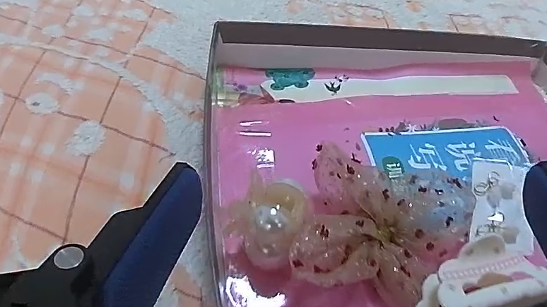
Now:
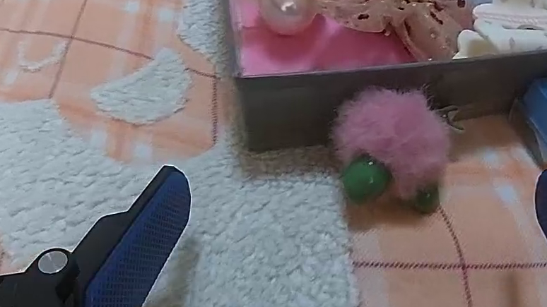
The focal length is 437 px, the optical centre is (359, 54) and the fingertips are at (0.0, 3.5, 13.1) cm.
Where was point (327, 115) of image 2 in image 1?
out of view
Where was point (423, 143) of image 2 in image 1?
out of view
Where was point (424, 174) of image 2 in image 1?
out of view
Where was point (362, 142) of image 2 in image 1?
out of view
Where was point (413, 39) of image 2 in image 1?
[383, 284]
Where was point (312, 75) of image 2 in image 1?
out of view
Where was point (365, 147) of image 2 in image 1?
out of view
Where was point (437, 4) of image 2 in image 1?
[408, 249]
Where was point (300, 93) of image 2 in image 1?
out of view
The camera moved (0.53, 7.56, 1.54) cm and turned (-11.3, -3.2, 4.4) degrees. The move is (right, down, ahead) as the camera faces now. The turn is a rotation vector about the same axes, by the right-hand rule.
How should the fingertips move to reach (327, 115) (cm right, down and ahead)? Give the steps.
Match in image 1: out of view, so can't triangulate
Estimated depth ≈ 14.6 cm
Right of the camera = (x - centre x) × depth / focal length = (327 - 359) × 14.6 / 437 = -1.1 cm
Down from the camera = (y - centre y) × depth / focal length = (115 - 54) × 14.6 / 437 = 2.0 cm
From the fingertips = (right, down, depth) - fingertips = (-1.1, 2.0, 14.6) - (0.0, 3.5, 13.1) = (-1.1, -1.5, 1.5) cm
Between the fingers? no
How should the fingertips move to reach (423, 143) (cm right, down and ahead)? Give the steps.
Match in image 1: out of view, so can't triangulate
Estimated depth ≈ 13.0 cm
Right of the camera = (x - centre x) × depth / focal length = (423 - 359) × 13.0 / 437 = 1.9 cm
Down from the camera = (y - centre y) × depth / focal length = (143 - 54) × 13.0 / 437 = 2.6 cm
From the fingertips = (right, down, depth) - fingertips = (1.9, 2.6, 13.0) - (0.0, 3.5, 13.1) = (1.9, -0.9, -0.1) cm
Between the fingers? yes
